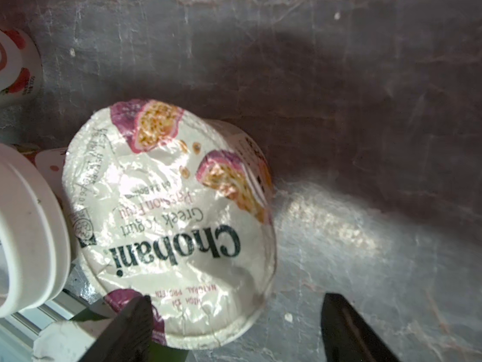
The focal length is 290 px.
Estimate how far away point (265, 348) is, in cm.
17.5
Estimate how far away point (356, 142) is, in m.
0.133
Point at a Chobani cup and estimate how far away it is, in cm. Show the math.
Pixel: (167, 182)
Endpoints: (162, 102), (177, 347)
Size in the image = sqrt((177 - 162)^2 + (347 - 102)^2) = 245 px
True size: about 9.6 cm
Depth = focal length * true size / size in the image = 290 * 9.6 / 245 = 11.4 cm
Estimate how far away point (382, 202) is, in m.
0.134
